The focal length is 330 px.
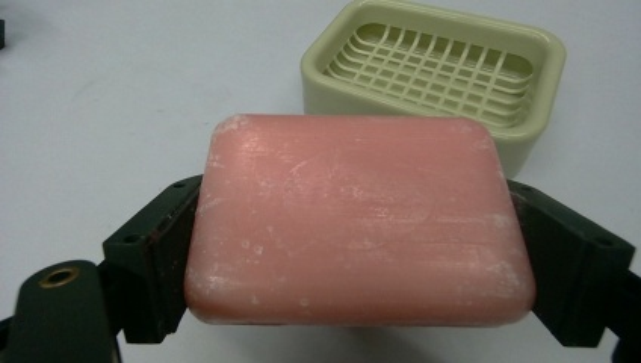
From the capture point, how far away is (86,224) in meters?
0.17

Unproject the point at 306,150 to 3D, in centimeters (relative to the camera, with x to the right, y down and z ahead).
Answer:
(-0.3, -0.8, 8.2)

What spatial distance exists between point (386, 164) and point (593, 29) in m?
0.23

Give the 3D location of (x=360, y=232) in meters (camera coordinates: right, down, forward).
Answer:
(0.009, 0.011, 0.072)

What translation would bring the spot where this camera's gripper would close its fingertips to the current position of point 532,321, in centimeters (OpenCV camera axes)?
(7.4, 4.8, 1.5)

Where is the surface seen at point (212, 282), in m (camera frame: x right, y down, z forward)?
(-0.022, 0.021, 0.067)

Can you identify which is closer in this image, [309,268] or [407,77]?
[309,268]

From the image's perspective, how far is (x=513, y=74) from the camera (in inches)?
7.15

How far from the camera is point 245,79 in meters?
0.22

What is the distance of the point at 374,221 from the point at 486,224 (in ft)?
0.08

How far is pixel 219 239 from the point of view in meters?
0.07

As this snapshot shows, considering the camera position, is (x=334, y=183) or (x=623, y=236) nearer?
(x=334, y=183)

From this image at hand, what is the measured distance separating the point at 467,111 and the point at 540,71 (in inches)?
1.46

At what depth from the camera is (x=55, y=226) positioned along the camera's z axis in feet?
0.56

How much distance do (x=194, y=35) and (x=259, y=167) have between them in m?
0.22

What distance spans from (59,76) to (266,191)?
0.846ft

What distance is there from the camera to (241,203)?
0.07 m

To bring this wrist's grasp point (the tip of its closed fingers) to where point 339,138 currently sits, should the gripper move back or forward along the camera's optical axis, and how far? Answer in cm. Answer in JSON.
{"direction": "back", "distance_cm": 2.8}

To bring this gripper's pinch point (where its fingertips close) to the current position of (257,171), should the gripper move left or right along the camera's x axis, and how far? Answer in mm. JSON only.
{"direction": "left", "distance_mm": 24}

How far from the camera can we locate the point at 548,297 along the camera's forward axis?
7.2 cm

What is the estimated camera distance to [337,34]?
191 mm

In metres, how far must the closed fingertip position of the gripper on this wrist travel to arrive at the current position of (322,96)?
0.08

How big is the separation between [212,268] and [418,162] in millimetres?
53

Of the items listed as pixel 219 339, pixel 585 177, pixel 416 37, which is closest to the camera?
pixel 219 339

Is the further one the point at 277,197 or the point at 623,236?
the point at 623,236

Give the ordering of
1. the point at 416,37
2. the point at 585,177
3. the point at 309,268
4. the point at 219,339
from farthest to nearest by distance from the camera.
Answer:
1. the point at 416,37
2. the point at 585,177
3. the point at 219,339
4. the point at 309,268

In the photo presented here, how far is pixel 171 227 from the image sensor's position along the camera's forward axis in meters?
0.07
